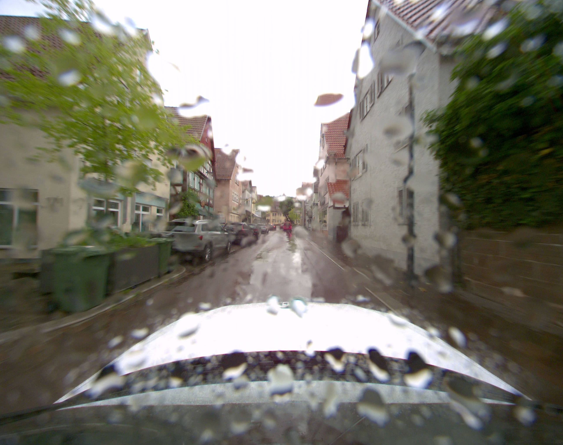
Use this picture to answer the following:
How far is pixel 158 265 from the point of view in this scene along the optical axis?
226 inches

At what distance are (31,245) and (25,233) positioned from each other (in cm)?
44

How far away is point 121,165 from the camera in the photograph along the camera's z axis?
5019 millimetres

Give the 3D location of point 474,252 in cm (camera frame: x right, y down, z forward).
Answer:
(392, 61, 422)

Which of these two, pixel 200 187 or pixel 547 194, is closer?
pixel 547 194

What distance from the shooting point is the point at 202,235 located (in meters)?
7.92

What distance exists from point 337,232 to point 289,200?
55039 millimetres

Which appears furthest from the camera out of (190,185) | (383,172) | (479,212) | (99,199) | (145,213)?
(190,185)

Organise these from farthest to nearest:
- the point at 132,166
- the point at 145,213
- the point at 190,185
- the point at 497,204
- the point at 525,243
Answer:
the point at 190,185
the point at 145,213
the point at 132,166
the point at 497,204
the point at 525,243

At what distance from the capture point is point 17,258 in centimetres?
747

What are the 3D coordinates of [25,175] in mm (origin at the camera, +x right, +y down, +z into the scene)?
(-8963, -1639, 7568)

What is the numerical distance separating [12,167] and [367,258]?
1352 centimetres

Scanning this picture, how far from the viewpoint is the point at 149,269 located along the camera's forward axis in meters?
5.31

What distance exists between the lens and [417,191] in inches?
238

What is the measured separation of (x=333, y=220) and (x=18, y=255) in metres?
16.6

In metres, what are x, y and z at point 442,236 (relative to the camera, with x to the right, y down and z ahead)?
(4.01, 0.35, 5.21)

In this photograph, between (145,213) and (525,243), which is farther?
(145,213)

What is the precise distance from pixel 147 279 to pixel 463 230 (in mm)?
7415

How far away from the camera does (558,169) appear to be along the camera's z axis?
9.01 ft

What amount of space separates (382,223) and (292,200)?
211ft

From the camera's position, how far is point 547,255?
3067 millimetres

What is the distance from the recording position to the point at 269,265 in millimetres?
7710

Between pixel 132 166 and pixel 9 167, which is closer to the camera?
pixel 132 166
